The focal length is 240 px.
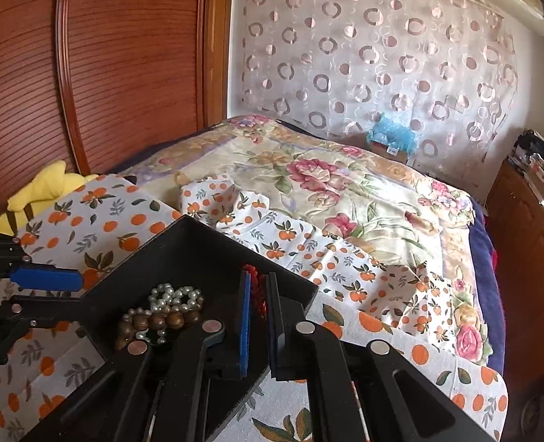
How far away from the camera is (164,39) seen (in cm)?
73.9

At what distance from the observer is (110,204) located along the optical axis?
0.28 m

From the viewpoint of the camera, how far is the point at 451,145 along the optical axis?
4.485ft

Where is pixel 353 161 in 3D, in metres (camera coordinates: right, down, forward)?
(0.395, -0.287, 1.085)

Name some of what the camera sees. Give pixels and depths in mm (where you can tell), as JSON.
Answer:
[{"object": "wooden wardrobe", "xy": [104, 56], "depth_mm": 545}, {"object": "reddish bead bracelet", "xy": [255, 277]}, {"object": "black open box", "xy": [201, 254], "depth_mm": 202}, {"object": "yellow plush toy", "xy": [46, 188]}, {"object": "pearl string", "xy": [176, 295]}]

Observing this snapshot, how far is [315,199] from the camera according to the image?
81.8cm

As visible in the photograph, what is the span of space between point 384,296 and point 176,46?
1238 mm

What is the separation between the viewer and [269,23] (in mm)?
1468

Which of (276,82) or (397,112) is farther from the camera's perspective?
(276,82)

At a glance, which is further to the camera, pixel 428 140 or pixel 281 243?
pixel 428 140

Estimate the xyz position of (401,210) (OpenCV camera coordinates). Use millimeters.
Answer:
(503, -42, 832)

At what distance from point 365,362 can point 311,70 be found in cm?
199.3

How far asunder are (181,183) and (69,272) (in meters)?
0.68

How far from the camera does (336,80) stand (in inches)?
61.76

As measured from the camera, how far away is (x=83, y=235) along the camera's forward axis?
0.23m

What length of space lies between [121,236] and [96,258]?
1.60 inches

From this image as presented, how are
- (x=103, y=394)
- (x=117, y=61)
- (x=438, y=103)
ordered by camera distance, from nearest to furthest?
(x=103, y=394), (x=117, y=61), (x=438, y=103)

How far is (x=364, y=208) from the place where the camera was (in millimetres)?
814
